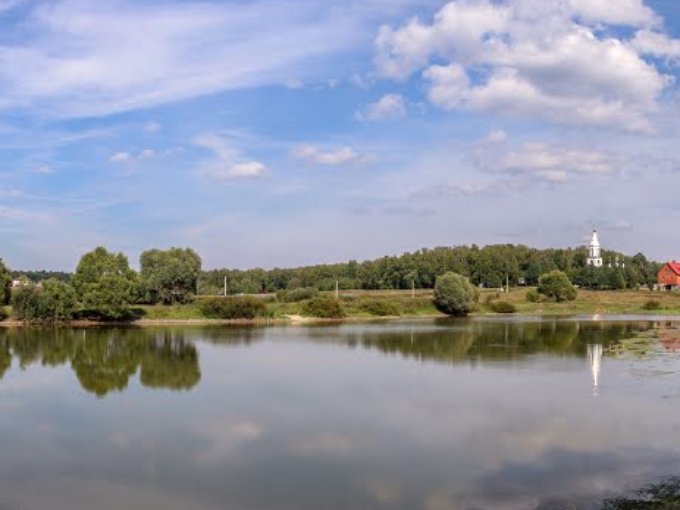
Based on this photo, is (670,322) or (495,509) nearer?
(495,509)

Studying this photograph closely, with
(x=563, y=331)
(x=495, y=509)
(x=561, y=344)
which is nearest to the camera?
(x=495, y=509)

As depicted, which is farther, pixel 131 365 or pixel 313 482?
pixel 131 365

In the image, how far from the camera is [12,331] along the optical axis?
69971 millimetres

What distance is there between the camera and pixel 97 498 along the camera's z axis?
15.3 m

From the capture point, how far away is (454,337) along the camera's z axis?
2503 inches

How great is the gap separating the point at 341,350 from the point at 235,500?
3674cm

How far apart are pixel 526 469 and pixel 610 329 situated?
2243 inches

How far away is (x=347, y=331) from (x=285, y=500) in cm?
5770

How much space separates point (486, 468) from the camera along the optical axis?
18.8 m

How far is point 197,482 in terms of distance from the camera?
1681 centimetres

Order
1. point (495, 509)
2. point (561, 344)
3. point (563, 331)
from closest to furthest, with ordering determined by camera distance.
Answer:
point (495, 509), point (561, 344), point (563, 331)

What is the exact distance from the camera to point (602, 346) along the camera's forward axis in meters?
53.9

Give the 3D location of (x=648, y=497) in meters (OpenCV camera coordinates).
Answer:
(5.65, 4.52, 15.73)

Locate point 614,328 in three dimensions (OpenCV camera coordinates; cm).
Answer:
(2408, 654, 7481)

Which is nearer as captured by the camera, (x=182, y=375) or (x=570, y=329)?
(x=182, y=375)

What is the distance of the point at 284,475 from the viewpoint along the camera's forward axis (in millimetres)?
17680

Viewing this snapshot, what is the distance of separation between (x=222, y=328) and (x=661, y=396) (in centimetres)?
5288

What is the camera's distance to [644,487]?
16710mm

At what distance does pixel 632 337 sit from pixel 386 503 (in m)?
50.9

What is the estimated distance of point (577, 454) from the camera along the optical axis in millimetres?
20214

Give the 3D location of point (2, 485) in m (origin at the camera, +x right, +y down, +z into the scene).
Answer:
(-7.08, 4.84, 15.91)

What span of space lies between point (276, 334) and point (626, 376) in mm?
37271
